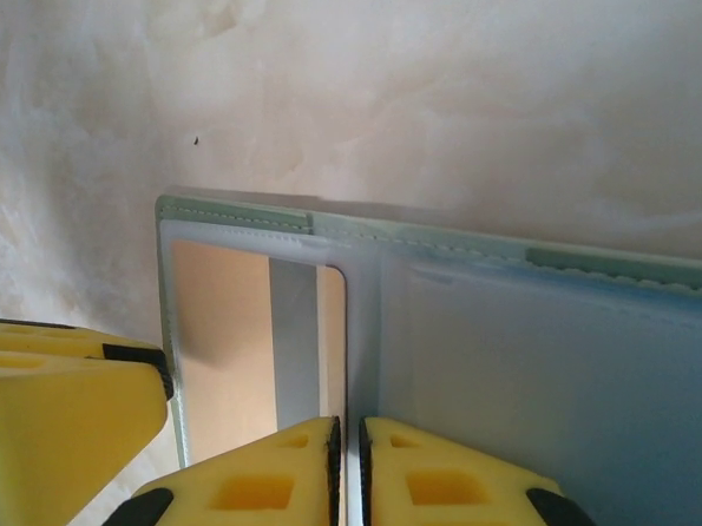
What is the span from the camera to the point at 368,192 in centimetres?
8.8

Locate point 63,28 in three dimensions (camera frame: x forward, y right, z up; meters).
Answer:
(0.146, -0.092, 0.075)

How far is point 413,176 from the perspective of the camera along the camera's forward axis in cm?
8.2

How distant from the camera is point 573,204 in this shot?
0.07 metres

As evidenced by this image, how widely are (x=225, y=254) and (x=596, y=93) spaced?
78mm

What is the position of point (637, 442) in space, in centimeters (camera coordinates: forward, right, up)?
(6.2, 3.8, -2.4)

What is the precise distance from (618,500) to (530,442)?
13mm

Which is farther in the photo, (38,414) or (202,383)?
(202,383)

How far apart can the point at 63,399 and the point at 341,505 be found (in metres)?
0.06

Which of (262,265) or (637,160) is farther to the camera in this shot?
(262,265)

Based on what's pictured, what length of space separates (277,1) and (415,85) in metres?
0.04

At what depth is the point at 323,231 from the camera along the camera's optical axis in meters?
0.09

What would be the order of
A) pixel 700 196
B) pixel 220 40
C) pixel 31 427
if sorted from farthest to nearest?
pixel 220 40, pixel 31 427, pixel 700 196

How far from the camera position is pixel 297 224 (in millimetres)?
94

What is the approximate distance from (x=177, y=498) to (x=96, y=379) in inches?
1.70

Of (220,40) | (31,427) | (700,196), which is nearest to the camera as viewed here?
(700,196)

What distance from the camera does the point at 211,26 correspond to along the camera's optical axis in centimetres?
10.4

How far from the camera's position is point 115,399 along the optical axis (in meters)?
0.10

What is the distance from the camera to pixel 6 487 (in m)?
0.08

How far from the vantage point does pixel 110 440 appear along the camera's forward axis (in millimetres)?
94

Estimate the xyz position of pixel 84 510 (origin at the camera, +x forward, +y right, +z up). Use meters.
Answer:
(0.239, -0.140, -0.129)

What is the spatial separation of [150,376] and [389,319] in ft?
0.20

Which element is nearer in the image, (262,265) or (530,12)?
(530,12)
